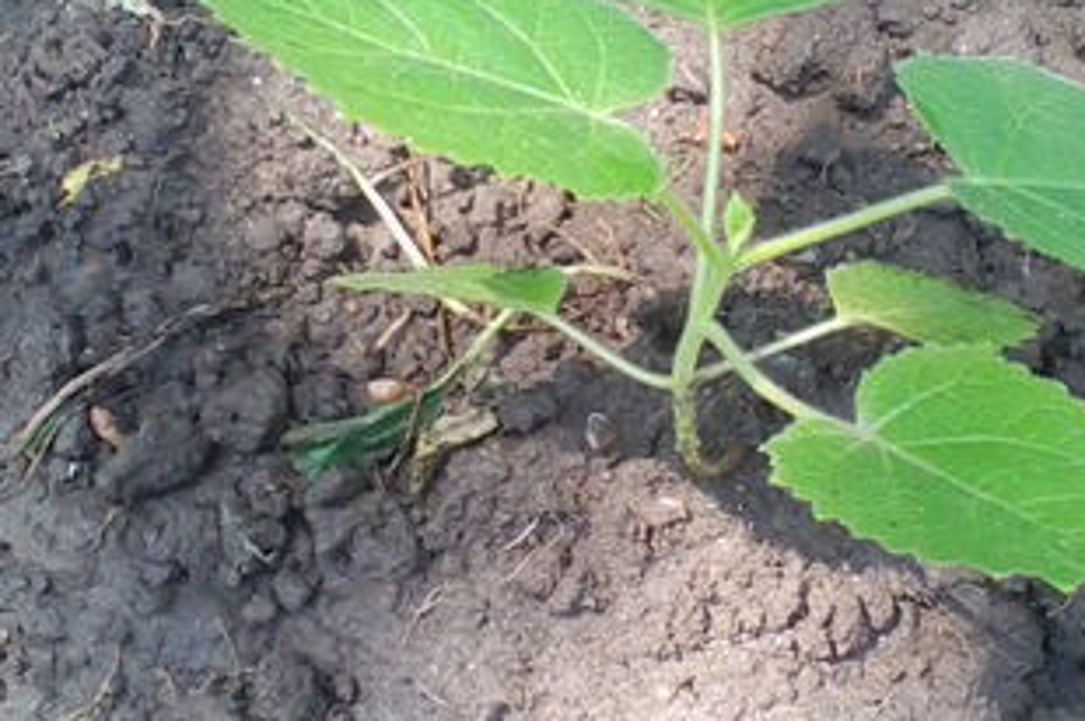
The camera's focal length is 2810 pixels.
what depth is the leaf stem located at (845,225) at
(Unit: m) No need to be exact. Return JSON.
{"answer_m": 0.56}
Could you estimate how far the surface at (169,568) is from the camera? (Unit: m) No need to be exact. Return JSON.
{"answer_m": 0.59}
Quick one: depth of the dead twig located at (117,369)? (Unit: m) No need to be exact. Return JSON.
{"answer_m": 0.61}
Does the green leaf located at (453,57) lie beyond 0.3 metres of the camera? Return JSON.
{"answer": true}
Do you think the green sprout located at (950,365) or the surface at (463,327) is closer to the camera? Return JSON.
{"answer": "green sprout located at (950,365)"}
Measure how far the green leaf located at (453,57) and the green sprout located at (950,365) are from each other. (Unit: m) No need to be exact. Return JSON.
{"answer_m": 0.11}
